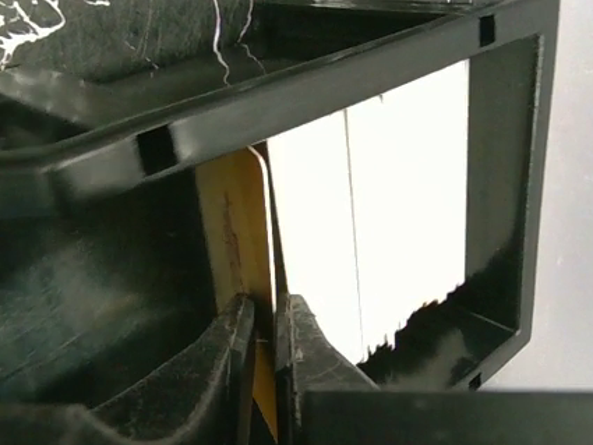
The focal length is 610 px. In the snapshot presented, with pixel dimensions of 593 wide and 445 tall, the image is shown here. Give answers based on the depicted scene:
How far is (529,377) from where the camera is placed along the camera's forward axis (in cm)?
38.0

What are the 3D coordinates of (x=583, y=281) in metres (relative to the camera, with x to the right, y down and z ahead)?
(0.158, 0.032, 0.331)

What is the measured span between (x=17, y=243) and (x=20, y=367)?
0.038 meters

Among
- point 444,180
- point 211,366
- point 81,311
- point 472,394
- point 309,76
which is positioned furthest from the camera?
point 444,180

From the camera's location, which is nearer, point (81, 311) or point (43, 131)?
point (43, 131)

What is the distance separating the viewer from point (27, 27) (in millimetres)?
149

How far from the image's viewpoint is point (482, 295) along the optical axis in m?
0.229

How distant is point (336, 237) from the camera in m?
0.171

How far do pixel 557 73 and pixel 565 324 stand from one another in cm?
14.3

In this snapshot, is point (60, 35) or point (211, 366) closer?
point (211, 366)

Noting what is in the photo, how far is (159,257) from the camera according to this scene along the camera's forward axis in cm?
19.1

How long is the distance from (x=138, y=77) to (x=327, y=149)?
0.178 feet

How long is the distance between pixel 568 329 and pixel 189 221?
9.95 inches

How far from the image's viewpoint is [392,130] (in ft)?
0.576

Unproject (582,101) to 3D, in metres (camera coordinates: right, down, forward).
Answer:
(0.142, -0.060, 0.301)

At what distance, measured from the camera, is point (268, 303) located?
144 millimetres

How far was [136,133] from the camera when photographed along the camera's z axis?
9.5 cm

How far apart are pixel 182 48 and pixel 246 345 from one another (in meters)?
0.100

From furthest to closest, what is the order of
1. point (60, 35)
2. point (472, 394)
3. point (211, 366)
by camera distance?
point (60, 35)
point (211, 366)
point (472, 394)

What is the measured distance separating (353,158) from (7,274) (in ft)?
0.319

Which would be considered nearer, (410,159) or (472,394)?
(472,394)

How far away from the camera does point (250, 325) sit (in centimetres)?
12.5

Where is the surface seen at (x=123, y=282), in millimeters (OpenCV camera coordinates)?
(-53, 18, 185)
